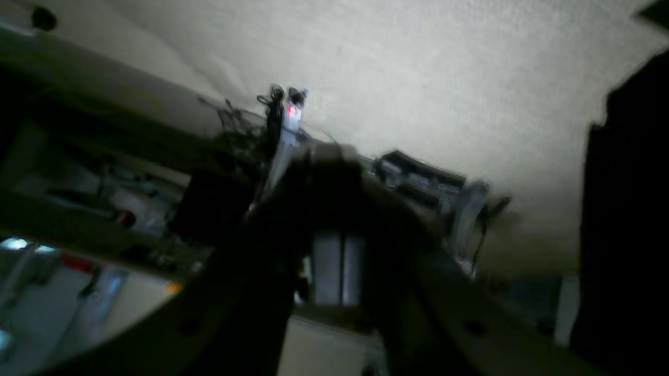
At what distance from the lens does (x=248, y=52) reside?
1.07m

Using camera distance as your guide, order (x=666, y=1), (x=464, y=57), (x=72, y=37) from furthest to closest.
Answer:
(x=72, y=37)
(x=464, y=57)
(x=666, y=1)

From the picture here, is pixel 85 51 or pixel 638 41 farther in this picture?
pixel 85 51

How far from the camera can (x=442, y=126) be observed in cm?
113.7

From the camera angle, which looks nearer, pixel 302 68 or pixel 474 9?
pixel 474 9

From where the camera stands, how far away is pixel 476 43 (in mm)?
820

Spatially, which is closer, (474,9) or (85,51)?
(474,9)

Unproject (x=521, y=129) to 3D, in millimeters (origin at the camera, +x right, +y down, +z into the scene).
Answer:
(536, -166, 1048)

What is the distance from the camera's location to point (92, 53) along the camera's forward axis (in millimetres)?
1310

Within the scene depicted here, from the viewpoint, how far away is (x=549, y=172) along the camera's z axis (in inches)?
47.22

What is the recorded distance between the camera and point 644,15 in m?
0.65

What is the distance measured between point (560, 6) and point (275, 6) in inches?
23.93

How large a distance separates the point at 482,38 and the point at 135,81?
124.3 cm

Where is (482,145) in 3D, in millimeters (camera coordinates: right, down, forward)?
(472, -134, 1172)

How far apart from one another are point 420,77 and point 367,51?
0.16 meters

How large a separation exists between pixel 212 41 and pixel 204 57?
0.342 ft

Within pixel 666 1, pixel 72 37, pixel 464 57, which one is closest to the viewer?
pixel 666 1

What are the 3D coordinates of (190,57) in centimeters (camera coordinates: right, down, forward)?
(-45.5, -41.4, 116.9)

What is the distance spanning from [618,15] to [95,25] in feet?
4.52

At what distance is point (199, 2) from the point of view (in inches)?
37.01

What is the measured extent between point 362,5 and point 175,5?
51.4cm

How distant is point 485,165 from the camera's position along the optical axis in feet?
4.18

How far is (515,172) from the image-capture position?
1.26m
